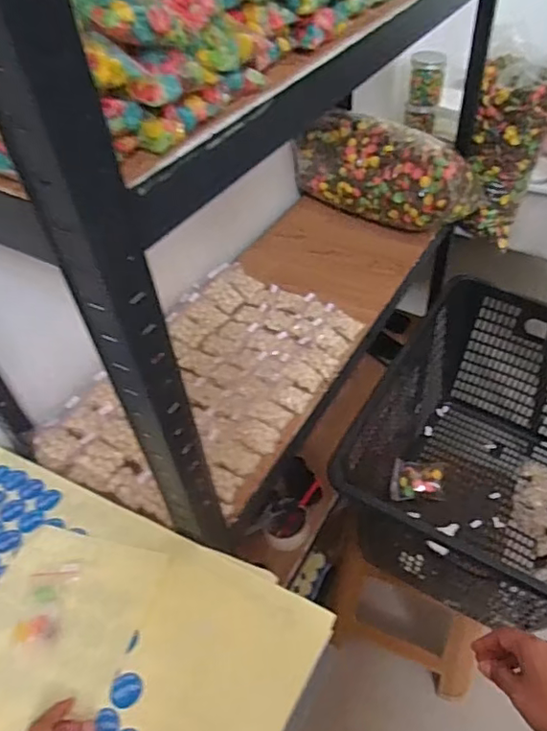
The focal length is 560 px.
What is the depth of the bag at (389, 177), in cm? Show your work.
Opposite edges: (295, 143), (479, 204)
True size: about 36.3 cm
Size in the image = sqrt((479 - 295)^2 + (204 - 143)^2) = 194 px
Depth = focal length * true size / size in the image = 560 * 36.3 / 194 = 104.8 cm
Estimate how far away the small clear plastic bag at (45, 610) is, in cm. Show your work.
Opposite edges: (58, 566), (32, 645)
True size: about 8.3 cm
Size in the image = sqrt((58 - 32)^2 + (645 - 566)^2) = 83 px
Depth = focal length * true size / size in the image = 560 * 8.3 / 83 = 56.0 cm
